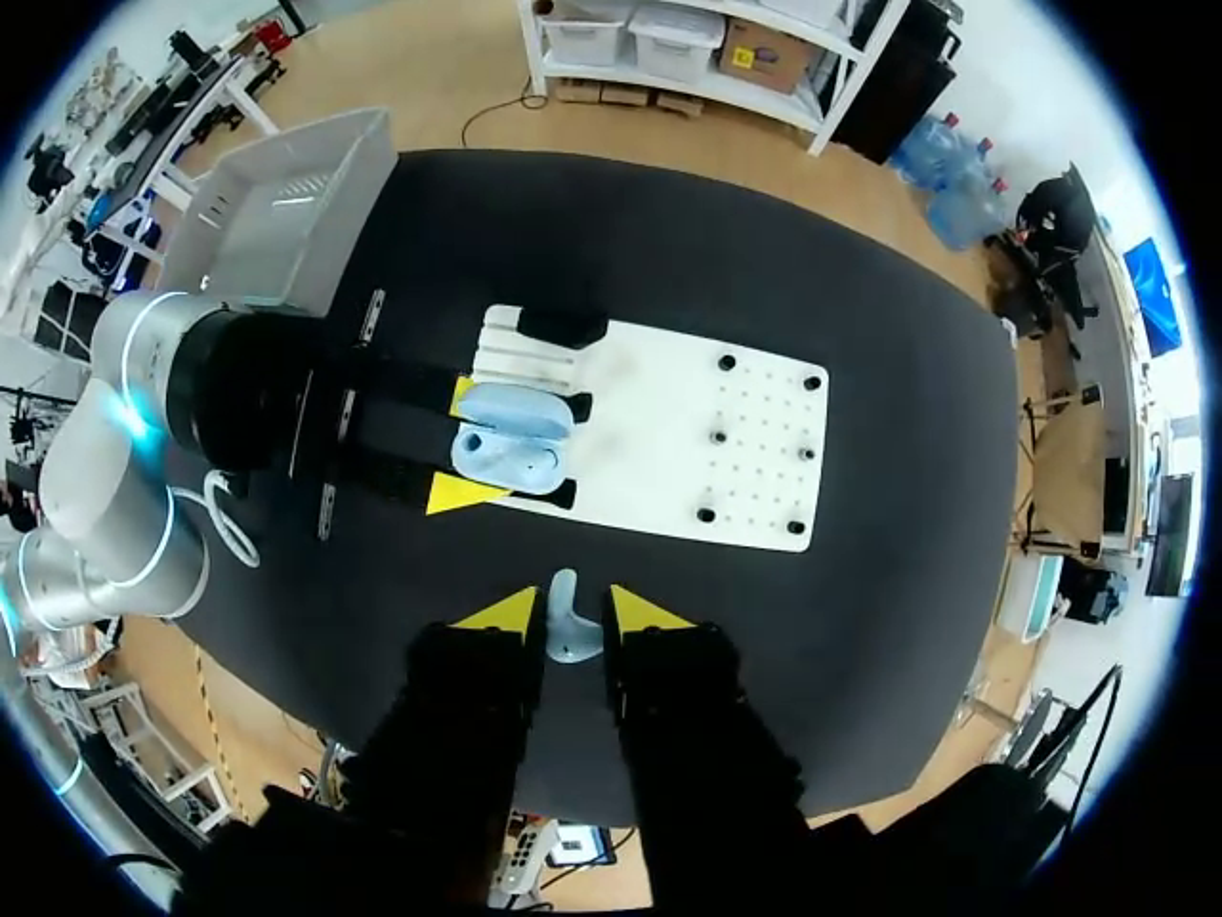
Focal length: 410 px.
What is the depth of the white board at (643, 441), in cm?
31.9
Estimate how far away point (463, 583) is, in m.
0.305
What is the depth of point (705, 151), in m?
1.131
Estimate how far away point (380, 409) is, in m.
0.319
